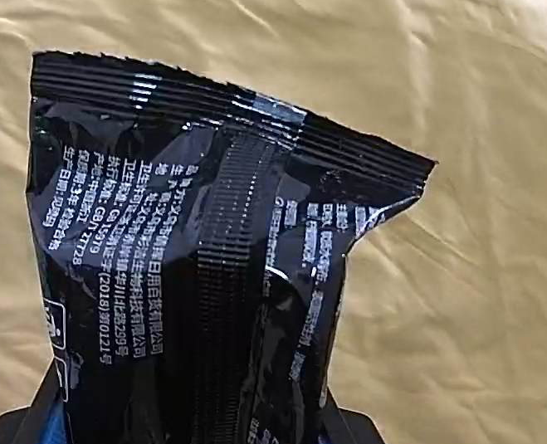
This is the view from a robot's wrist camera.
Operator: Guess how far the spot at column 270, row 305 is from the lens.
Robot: 8.2 centimetres
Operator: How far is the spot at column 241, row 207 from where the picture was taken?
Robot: 8.4 centimetres
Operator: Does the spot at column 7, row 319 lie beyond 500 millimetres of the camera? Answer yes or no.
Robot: no
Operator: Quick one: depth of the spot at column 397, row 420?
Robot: 22.7 centimetres
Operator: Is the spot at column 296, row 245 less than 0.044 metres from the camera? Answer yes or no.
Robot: no
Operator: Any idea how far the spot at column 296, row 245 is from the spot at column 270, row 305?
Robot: 1.1 centimetres
